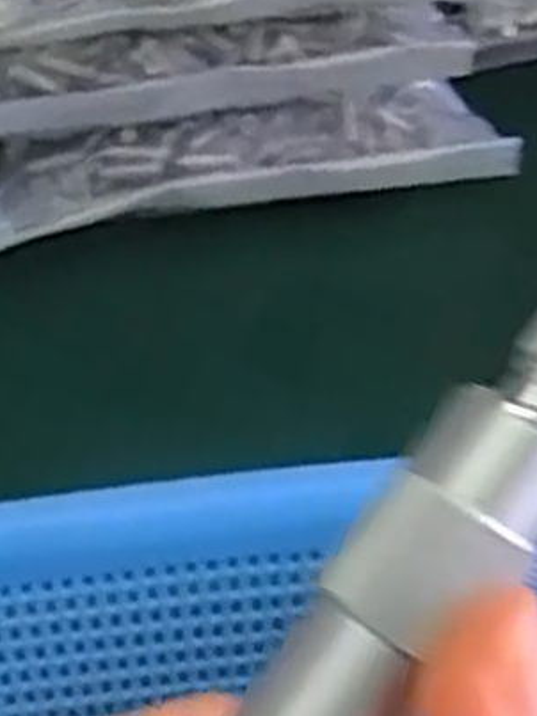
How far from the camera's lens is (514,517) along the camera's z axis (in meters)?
0.14

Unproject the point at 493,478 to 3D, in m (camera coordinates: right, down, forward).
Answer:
(0.023, 0.012, 0.135)

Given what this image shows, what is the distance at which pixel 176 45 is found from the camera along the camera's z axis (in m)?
0.42

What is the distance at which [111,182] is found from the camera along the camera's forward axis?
0.46m

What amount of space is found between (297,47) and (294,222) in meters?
0.15

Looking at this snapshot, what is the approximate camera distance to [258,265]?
0.58 meters

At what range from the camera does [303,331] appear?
0.59m

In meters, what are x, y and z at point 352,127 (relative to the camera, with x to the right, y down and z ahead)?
(0.030, -0.082, 0.463)

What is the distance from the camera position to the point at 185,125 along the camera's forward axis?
456 mm

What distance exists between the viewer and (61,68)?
1.419 feet

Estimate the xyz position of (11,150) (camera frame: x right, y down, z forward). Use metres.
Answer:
(-0.093, -0.076, 0.463)

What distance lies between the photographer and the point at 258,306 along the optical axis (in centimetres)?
58.5

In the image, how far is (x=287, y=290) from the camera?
585 millimetres
